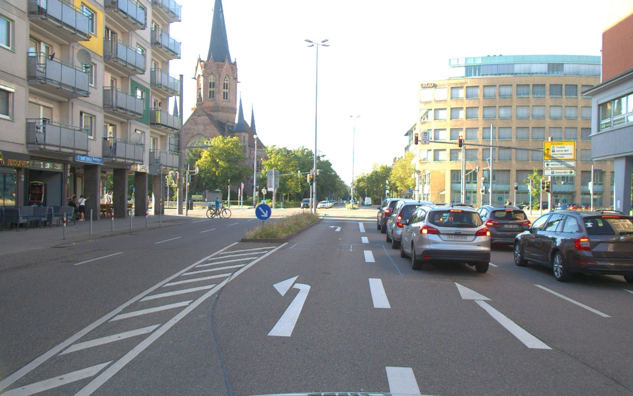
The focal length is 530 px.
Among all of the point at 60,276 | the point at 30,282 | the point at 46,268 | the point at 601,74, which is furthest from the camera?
the point at 601,74

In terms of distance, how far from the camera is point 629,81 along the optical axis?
28296mm

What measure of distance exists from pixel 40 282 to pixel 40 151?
1632cm

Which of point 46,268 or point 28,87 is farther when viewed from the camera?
point 28,87

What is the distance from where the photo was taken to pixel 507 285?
10499mm

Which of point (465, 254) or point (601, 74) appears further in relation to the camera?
point (601, 74)

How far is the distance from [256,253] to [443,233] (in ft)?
18.7

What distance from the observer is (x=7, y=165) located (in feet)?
73.7

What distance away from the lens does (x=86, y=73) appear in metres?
27.5

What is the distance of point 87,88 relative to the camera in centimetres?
2722

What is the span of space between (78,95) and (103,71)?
482cm

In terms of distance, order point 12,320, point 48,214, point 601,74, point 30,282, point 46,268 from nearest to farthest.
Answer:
point 12,320
point 30,282
point 46,268
point 48,214
point 601,74

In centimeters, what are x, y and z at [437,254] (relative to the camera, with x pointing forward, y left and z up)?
(1173, -255, -126)

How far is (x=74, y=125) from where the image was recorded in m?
27.9

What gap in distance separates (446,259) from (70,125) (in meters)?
22.9

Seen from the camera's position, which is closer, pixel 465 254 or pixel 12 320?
pixel 12 320

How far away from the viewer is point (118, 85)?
34513 mm

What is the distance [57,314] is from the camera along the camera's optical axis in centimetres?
725

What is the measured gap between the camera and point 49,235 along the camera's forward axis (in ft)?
68.7

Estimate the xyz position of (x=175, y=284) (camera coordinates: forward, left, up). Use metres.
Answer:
(9.70, 2.66, -1.56)

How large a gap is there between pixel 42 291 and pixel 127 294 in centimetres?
156

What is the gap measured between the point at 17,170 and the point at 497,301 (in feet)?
73.1

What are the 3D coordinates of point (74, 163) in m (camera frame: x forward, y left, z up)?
(29.52, 13.73, 1.64)
